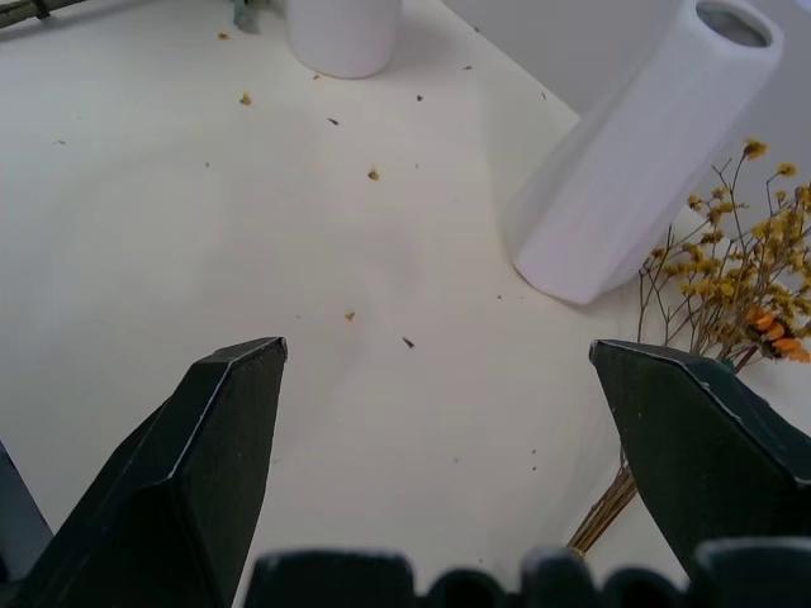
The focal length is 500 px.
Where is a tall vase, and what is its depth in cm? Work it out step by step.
Location: (592, 212)
Endpoints: (591, 110), (694, 183)
Size in pixels = √((694 - 591)² + (183 - 110)²) = 126 px
Actual size ≈ 5.7 cm
Distance from the camera = focal length · actual size / size in pixels = 500 · 5.7 / 126 = 22.6 cm
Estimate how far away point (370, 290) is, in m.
0.27
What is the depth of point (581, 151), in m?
0.24
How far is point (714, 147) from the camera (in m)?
0.21
